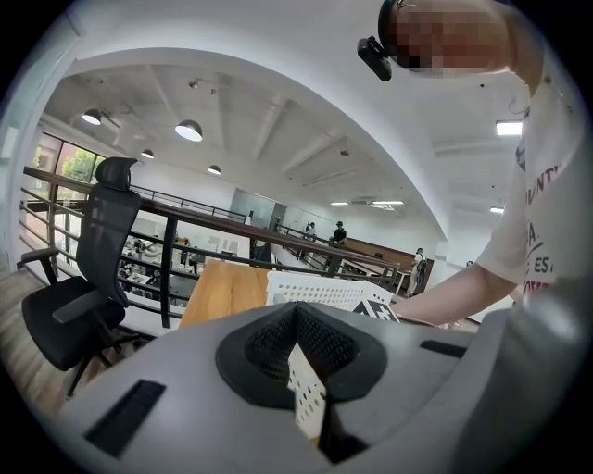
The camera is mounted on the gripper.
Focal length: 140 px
The estimated depth of pixel [300, 113] from the camera is 2.75 m.
The range from the camera to pixel [384, 177] is 3.91 m.
Pixel [219, 241] lies at a distance from pixel [300, 113] of about 6.30 m.
Looking through the camera, pixel [202, 122] is about 3.42 m away.
The distance from the camera to pixel [177, 142] minus the distance to pixel [296, 279] comes out to 4.02 m.
Looking through the camera, pixel [334, 136] is about 3.12 m away.
The distance between the lens and pixel [219, 241] is 6.47 m.
